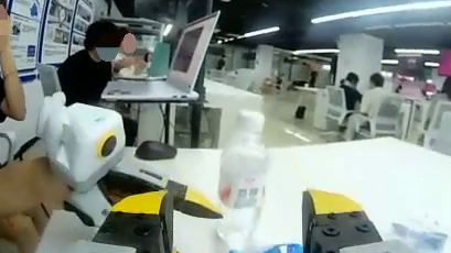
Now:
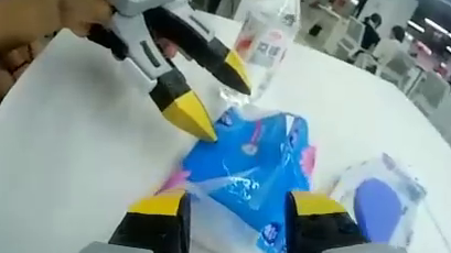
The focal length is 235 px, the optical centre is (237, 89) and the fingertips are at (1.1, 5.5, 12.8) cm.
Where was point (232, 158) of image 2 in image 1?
out of view
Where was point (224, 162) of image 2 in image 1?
out of view
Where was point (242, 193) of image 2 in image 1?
out of view
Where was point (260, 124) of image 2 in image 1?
out of view
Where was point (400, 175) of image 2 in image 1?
[415, 235]
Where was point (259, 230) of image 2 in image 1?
out of view
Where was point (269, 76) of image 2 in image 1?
[258, 208]
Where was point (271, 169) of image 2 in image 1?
out of view
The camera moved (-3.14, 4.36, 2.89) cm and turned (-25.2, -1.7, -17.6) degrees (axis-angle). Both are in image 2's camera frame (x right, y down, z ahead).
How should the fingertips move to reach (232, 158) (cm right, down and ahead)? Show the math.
Match in image 1: out of view, so can't triangulate
Estimated depth ~ 17.7 cm
Right of the camera ~ -0.4 cm
Down from the camera ~ 5.4 cm
From the fingertips = (right, down, depth) - fingertips = (-0.4, 5.4, 17.7) - (1.1, 5.5, 12.8) = (-1.5, -0.1, 4.9) cm
Between the fingers? no
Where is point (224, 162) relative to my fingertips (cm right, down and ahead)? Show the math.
Match in image 1: out of view, so can't triangulate
Estimated depth ~ 17.3 cm
Right of the camera ~ -1.0 cm
Down from the camera ~ 5.6 cm
From the fingertips = (right, down, depth) - fingertips = (-1.0, 5.6, 17.3) - (1.1, 5.5, 12.8) = (-2.1, 0.1, 4.5) cm
Between the fingers? no
